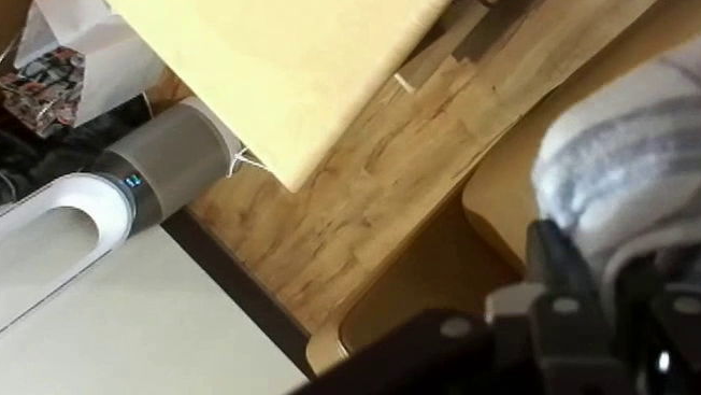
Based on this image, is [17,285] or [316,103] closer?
[316,103]

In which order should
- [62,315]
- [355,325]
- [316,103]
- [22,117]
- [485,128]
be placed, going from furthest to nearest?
[62,315], [22,117], [485,128], [316,103], [355,325]

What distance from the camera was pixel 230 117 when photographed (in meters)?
1.179

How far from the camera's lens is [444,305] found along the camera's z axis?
35.83 inches

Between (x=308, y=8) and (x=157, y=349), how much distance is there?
152.4 centimetres

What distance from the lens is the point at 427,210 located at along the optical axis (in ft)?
5.870

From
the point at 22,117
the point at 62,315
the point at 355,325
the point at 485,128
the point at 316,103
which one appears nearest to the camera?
the point at 355,325

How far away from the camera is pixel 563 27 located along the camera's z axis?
130.2cm

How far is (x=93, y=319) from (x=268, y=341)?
1.593ft

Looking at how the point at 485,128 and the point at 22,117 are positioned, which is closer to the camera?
the point at 485,128

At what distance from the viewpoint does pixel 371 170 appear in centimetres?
182.8

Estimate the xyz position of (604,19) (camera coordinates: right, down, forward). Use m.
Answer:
(0.414, -0.290, 1.247)

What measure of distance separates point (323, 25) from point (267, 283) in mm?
1592

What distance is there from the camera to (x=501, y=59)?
1.422 m

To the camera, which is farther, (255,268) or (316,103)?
(255,268)

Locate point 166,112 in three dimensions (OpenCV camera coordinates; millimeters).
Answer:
(-441, -206, 1984)

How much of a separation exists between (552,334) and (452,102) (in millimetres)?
1466

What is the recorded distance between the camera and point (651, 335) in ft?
0.417

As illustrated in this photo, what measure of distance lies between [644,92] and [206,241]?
93.54 inches

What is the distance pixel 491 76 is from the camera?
1.458 meters

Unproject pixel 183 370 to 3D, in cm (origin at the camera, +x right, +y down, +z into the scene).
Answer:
(-45.4, 47.8, 224.6)

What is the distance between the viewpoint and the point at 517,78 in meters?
1.425

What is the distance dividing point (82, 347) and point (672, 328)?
7.256 feet
